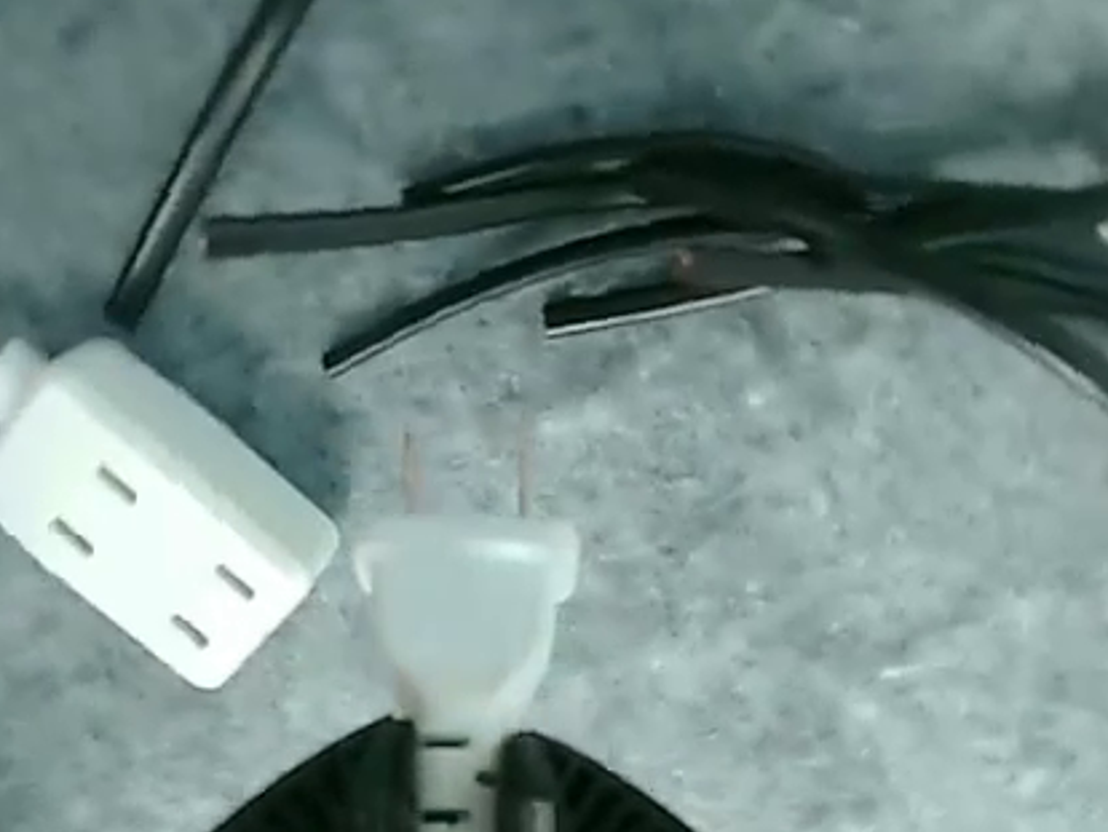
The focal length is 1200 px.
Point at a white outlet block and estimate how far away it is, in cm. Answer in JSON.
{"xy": [145, 536], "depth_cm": 17.9}
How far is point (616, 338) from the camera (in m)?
0.185
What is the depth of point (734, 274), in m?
0.157
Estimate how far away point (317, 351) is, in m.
0.186
